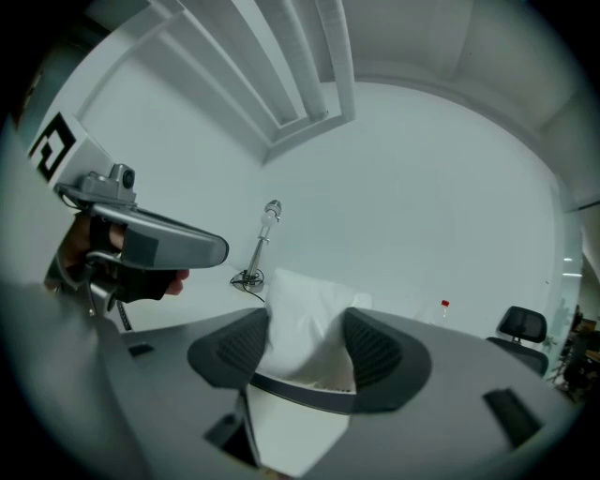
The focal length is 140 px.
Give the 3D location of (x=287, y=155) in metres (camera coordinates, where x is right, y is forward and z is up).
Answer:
(-0.096, 0.811, 0.523)

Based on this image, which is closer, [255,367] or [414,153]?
[255,367]

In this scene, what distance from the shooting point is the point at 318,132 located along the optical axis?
0.763 metres

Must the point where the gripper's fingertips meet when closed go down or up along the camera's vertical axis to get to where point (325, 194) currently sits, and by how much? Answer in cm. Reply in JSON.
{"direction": "up", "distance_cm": 27.8}

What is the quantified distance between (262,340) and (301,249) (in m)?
0.627

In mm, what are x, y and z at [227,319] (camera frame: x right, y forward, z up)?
(-44, 70, -47)

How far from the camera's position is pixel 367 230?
2.024 feet

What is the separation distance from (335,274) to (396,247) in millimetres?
304

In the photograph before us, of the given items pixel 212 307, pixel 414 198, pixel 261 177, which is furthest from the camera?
pixel 261 177

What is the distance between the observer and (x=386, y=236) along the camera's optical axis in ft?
1.922

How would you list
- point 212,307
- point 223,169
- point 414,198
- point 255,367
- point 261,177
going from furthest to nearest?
point 261,177, point 223,169, point 414,198, point 212,307, point 255,367

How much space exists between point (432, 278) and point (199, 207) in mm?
1127

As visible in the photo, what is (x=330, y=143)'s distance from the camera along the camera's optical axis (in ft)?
2.382

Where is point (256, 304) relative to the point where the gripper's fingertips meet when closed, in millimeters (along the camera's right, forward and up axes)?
(-172, 399, -202)

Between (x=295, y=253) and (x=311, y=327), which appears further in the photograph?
(x=295, y=253)

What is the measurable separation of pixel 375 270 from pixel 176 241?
67.0cm

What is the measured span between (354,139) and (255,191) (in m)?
0.676

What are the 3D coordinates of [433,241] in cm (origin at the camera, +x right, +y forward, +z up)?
(59.5, 51.0, -1.3)

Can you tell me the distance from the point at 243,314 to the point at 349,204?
668mm

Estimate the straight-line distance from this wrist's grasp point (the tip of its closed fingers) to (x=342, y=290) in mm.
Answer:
41

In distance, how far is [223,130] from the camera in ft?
1.845

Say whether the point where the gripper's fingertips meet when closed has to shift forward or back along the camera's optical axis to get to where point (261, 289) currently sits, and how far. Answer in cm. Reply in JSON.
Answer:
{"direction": "forward", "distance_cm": 52.5}

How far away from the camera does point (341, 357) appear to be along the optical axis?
0.285 ft

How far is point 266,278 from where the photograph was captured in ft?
2.489

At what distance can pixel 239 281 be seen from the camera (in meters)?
0.573

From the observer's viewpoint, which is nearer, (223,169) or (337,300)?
(337,300)

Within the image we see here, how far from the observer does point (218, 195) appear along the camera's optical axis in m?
0.655
